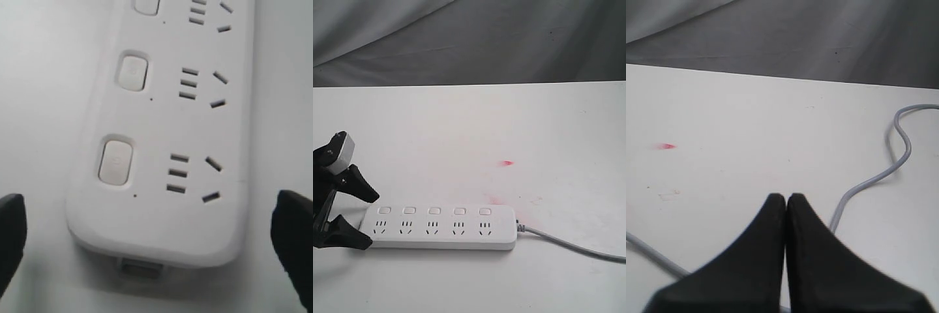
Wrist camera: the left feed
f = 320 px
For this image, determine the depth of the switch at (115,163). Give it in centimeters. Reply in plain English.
Looking through the camera, the switch at (115,163) is about 12.4 centimeters away.
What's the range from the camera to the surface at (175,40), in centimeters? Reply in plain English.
The surface at (175,40) has a depth from the camera of 14.7 centimeters.
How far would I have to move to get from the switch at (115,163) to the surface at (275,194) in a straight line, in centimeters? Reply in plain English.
The real-world distance between the switch at (115,163) and the surface at (275,194) is approximately 8.9 centimeters.
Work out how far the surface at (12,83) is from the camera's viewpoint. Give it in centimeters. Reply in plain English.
In camera coordinates, the surface at (12,83) has a depth of 16.1 centimeters.
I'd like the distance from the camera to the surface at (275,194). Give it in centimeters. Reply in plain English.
Seen from the camera, the surface at (275,194) lies at a depth of 16.7 centimeters.
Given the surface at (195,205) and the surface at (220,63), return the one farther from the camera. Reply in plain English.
Of the surface at (195,205) and the surface at (220,63), the one sitting further away is the surface at (220,63).
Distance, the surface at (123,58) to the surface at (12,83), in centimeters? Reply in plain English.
The straight-line distance between the surface at (123,58) and the surface at (12,83) is 6.3 centimeters.
